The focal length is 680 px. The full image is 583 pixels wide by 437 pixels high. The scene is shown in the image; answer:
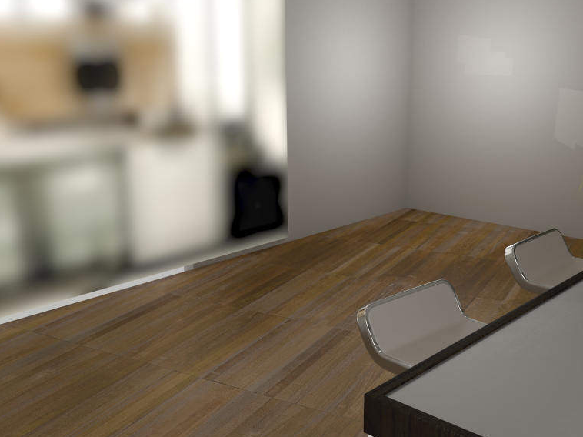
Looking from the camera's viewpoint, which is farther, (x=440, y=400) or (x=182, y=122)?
(x=182, y=122)

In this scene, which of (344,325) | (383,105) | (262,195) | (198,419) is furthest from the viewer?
(383,105)

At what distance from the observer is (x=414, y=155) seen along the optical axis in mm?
6688

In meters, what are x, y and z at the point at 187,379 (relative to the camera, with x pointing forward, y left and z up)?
(3.32, 0.51, -0.79)

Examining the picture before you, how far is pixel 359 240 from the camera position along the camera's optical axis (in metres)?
5.71

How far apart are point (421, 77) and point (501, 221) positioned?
1.55 metres

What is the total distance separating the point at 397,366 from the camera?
5.96 feet

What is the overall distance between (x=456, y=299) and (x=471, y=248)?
3456mm

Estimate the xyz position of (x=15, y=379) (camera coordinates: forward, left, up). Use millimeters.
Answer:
(3335, 1354, -792)

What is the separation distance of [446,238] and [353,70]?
65.4 inches

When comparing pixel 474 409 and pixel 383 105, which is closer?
pixel 474 409

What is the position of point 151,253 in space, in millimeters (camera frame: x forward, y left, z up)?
(4700, 969, -242)

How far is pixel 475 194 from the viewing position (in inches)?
248

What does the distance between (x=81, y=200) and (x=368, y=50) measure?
3.01 m

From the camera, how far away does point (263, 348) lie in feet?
12.0

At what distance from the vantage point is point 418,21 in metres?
6.39

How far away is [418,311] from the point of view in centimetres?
201

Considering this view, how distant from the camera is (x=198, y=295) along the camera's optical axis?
4.46 m

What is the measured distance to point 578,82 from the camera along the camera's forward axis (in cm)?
547

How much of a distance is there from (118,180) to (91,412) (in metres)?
1.81

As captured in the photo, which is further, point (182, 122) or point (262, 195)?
point (262, 195)

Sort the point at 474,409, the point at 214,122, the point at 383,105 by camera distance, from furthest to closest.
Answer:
1. the point at 383,105
2. the point at 214,122
3. the point at 474,409

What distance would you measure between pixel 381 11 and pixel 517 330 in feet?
17.9
